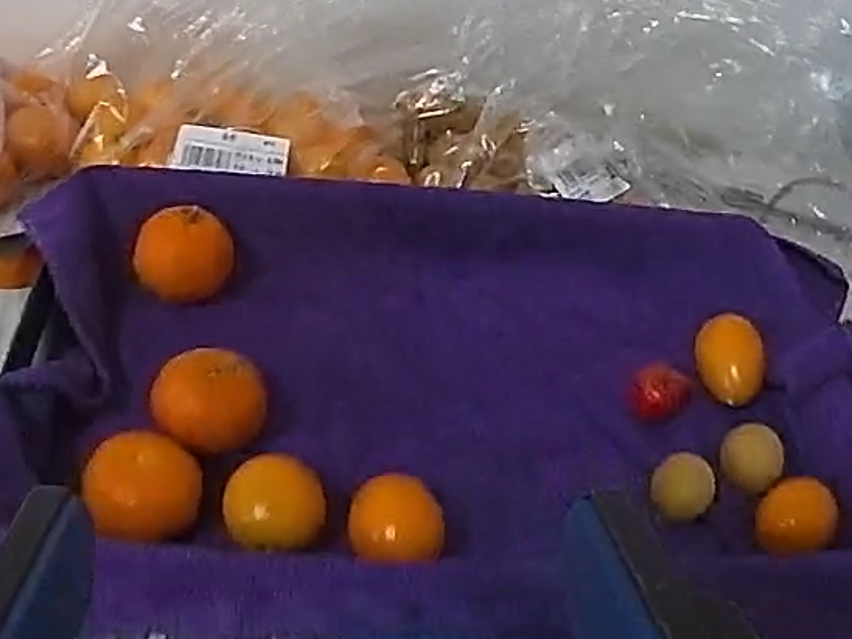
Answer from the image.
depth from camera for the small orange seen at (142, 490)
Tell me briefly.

Looks like 29.5 centimeters.

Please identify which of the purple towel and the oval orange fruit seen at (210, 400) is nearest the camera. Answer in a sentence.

The oval orange fruit is nearer.

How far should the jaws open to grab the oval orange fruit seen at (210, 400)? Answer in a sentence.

It's about 4.1 centimeters across.

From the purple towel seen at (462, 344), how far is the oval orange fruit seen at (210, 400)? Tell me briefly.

12.3 centimeters

